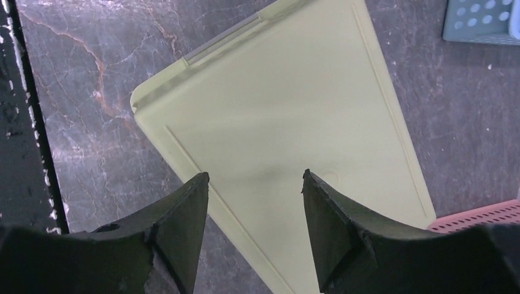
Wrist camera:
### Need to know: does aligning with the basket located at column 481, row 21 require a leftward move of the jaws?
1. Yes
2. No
2

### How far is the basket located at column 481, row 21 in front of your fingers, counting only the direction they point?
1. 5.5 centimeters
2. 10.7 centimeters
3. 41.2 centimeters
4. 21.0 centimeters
4

